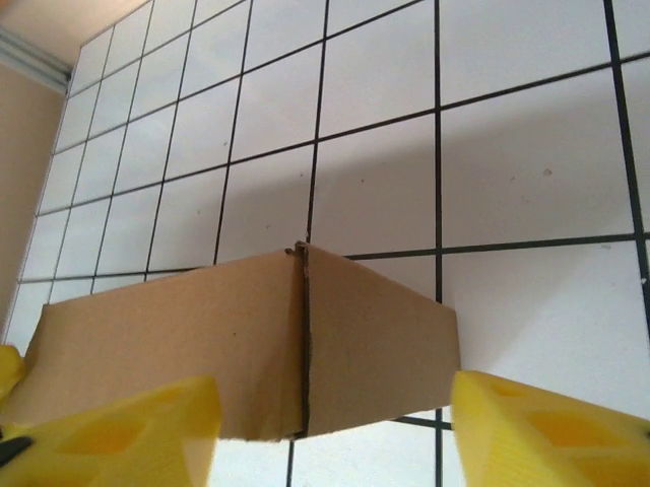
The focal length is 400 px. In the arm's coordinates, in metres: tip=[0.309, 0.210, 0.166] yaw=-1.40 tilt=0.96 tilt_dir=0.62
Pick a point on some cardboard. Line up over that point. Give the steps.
Cardboard: pixel (315, 345)
Going straight down, the gripper lands at: (485, 395)
Error right in the image ≈ -0.005 m
Error up in the image ≈ 0.012 m
Image right, in the arm's axes = (cos(yaw), sin(yaw)) = (cos(-1.40), sin(-1.40)) = (0.170, -0.985)
Image up, in the arm's axes = (-sin(yaw), cos(yaw)) = (0.985, 0.170)
Move = error right · image right + error up · image up = -0.005 · (0.170, -0.985) + 0.012 · (0.985, 0.170) = (0.011, 0.007) m
Goal = tip + move = (0.309, 0.210) + (0.011, 0.007) = (0.320, 0.217) m
Distance to move = √(0.011² + 0.007²) = 0.013 m
Lined up before the move (within 0.02 m)? 0.013 < 0.02, so yes
